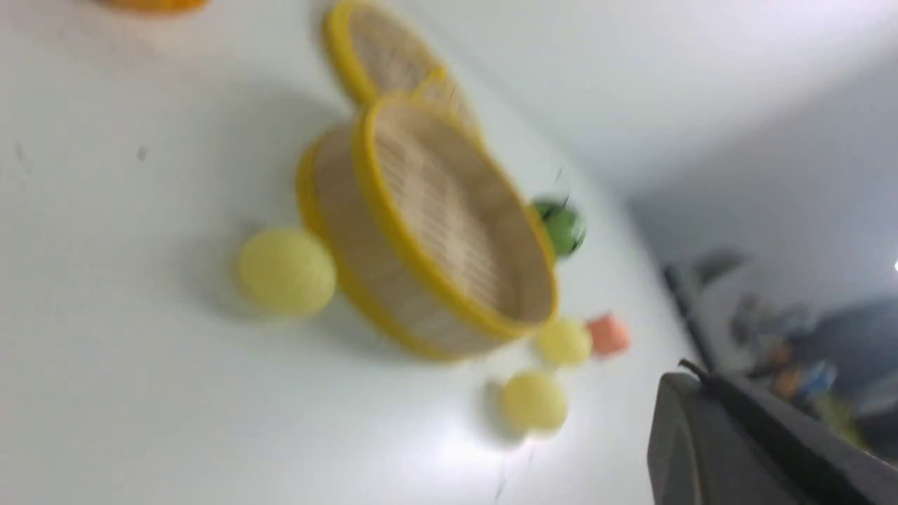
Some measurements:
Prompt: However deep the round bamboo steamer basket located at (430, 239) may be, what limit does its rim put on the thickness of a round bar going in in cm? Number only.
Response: 19.3

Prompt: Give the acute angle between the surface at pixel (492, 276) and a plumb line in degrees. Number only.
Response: 88

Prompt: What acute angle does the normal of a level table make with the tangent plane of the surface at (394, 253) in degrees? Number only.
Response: 11

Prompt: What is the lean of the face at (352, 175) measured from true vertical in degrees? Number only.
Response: 6

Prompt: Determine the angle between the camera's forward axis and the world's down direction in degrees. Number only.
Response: 65

